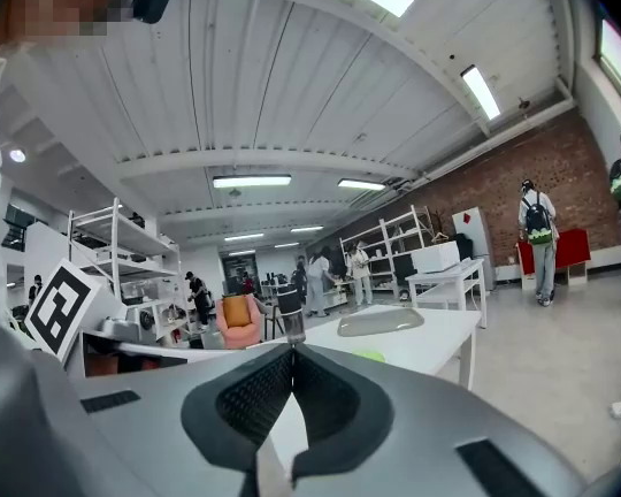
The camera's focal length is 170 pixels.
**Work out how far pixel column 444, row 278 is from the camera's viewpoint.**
Pixel column 444, row 278 sits about 4.3 ft away.

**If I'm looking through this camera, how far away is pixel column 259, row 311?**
The depth is 8.0 ft.

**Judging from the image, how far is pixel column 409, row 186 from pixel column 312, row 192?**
That's roughly 7.6 ft.

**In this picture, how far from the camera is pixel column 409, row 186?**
It's about 12.2 ft away.

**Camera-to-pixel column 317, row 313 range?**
Depth: 12.6 ft.

